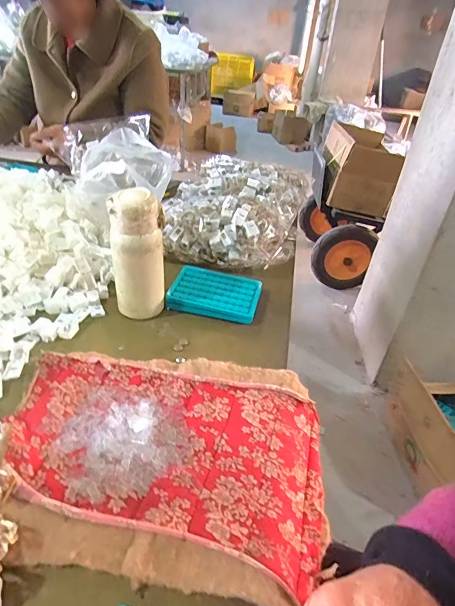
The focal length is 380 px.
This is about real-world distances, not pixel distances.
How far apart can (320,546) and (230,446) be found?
0.118 m

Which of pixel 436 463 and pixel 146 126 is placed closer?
pixel 146 126

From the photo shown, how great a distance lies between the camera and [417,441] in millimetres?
1055

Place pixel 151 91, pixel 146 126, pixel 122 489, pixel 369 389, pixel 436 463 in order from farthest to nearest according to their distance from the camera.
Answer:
pixel 369 389 > pixel 151 91 > pixel 436 463 > pixel 146 126 > pixel 122 489

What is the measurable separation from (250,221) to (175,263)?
0.508 feet

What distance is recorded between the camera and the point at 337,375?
143.2cm

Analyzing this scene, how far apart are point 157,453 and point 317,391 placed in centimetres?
106.0

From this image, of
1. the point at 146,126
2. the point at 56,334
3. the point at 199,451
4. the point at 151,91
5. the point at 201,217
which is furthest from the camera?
the point at 151,91

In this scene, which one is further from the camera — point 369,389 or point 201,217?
point 369,389

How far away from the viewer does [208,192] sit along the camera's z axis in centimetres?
77.0

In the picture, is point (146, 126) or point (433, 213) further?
point (433, 213)

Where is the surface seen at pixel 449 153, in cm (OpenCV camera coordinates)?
(59.2, -39.9, 102.6)

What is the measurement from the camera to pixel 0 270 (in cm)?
55.4

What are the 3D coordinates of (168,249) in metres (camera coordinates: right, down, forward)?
(-0.103, -0.094, 0.672)

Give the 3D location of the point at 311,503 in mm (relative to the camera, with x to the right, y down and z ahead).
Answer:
(81, 194, 371)

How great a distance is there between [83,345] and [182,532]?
27.3 cm

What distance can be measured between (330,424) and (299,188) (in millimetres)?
792

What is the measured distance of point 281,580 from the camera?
0.986 ft

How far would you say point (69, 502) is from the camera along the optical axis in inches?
13.15

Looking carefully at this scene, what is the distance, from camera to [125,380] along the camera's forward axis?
447mm

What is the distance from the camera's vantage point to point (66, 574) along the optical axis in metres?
0.298

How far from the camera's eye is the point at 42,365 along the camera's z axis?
0.453 metres

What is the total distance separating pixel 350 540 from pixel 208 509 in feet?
2.661
